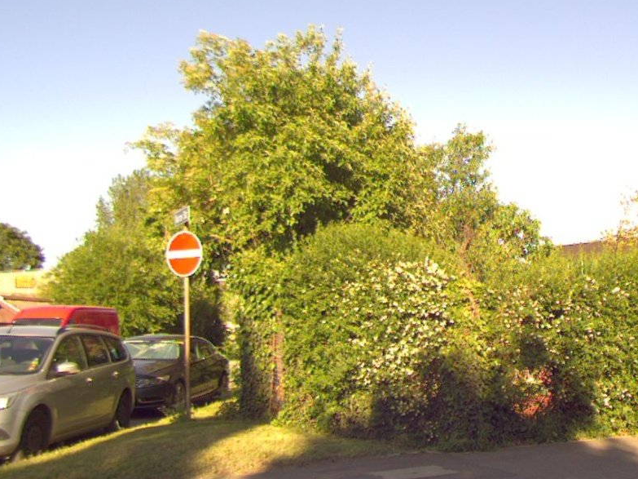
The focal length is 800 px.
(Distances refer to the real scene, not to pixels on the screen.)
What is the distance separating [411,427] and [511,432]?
1.18 meters

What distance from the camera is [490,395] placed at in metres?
8.92

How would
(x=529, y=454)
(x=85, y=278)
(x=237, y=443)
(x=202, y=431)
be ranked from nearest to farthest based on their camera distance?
1. (x=529, y=454)
2. (x=237, y=443)
3. (x=202, y=431)
4. (x=85, y=278)

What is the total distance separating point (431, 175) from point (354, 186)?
463 centimetres

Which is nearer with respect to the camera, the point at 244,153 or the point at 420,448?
the point at 420,448

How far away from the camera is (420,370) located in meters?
9.40

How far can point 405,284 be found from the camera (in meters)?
9.16

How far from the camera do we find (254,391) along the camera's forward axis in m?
11.2

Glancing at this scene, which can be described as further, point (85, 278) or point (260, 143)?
point (85, 278)

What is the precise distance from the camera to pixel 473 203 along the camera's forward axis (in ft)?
60.5

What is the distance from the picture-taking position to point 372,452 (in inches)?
336

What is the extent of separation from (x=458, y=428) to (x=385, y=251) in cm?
212

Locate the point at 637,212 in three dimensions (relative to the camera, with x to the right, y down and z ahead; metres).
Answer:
(4.60, -0.41, 11.12)

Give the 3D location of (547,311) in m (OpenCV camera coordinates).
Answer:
(2.81, 0.84, 9.57)

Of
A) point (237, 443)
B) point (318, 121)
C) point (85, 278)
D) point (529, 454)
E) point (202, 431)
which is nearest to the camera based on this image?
point (529, 454)

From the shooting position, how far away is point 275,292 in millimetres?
10053

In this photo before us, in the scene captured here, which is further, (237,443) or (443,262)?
(443,262)

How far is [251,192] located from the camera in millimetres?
12695

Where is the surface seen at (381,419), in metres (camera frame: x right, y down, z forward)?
(0.74, 2.04, 9.41)

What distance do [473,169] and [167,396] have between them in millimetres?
8547

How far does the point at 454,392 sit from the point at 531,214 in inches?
762

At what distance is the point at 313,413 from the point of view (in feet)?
32.4

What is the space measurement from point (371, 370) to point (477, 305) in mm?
1462
